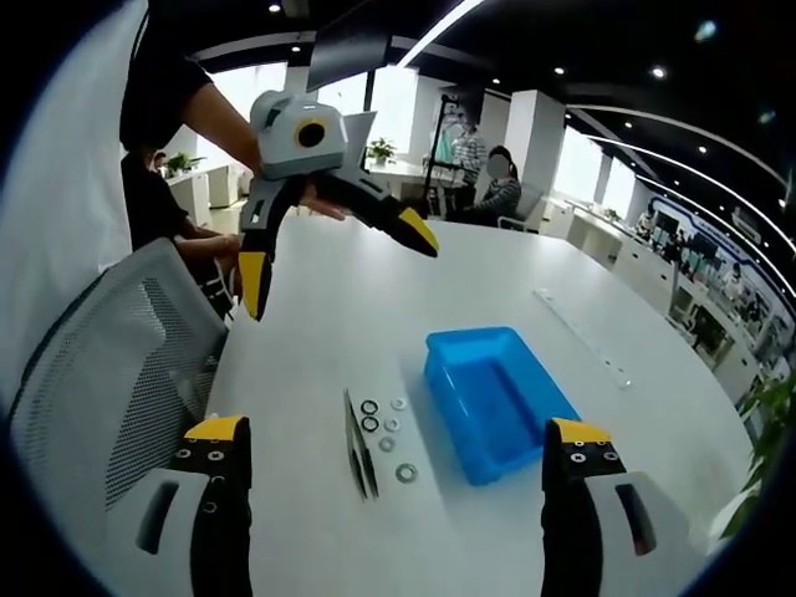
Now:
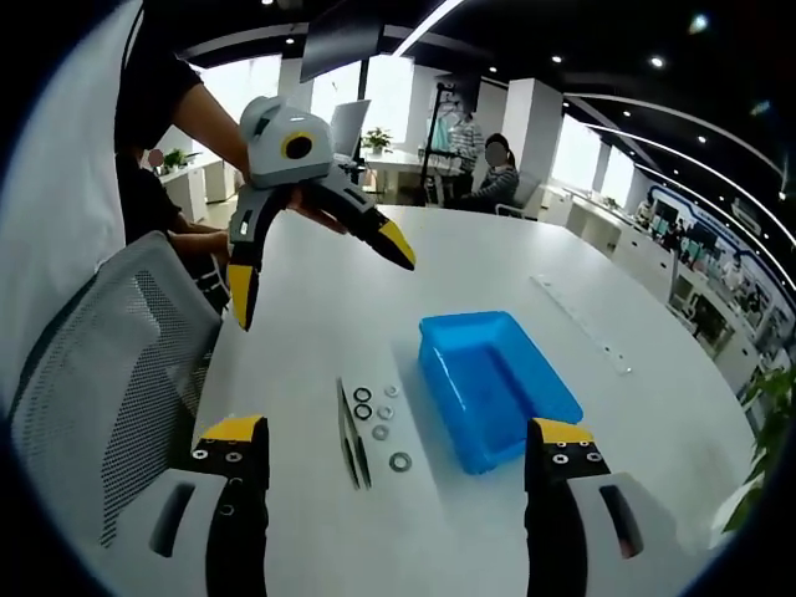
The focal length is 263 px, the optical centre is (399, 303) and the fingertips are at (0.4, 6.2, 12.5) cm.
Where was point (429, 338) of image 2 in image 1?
[436, 353]
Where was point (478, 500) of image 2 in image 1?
[482, 510]
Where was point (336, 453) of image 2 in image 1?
[343, 463]
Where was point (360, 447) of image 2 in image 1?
[367, 458]
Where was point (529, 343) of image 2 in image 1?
[532, 358]
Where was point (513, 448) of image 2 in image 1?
[517, 459]
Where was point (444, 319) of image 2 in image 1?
[451, 334]
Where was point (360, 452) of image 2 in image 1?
[367, 463]
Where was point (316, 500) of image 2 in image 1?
[323, 509]
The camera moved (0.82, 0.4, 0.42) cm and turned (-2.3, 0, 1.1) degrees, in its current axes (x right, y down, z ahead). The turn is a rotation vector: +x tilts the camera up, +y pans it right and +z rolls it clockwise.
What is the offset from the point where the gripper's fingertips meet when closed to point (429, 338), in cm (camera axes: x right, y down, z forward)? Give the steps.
Match in image 1: (436, 353)
Lens distortion: small
Corrected for the turn = (436, 353) rotated by (2.3, 0, -1.1) degrees = (437, 341)
Disparity in x = 437 - 429 = 8 px, too small to triangulate
Depth by eye ~ 26.1 cm
Right of the camera = (x - centre x) * depth / focal length = (429 - 399) * 26.1 / 263 = 3.0 cm
Down from the camera = (y - centre y) * depth / focal length = (338 - 303) * 26.1 / 263 = 3.5 cm
Offset = (right, down, depth) - fingertips = (3.0, 3.5, 26.1) - (0.4, 6.2, 12.5) = (2.6, -2.7, 13.6) cm
Is that point where the fingertips would close? no
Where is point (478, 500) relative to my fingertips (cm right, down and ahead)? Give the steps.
Match in image 1: (482, 510)
Lens distortion: too large to triangulate
Depth by eye ~ 17.0 cm
Right of the camera ~ 6.7 cm
Down from the camera ~ 16.7 cm
Offset = (right, down, depth) - fingertips = (6.7, 16.7, 17.0) - (0.4, 6.2, 12.5) = (6.3, 10.5, 4.5) cm
Is that point where the fingertips would close? no
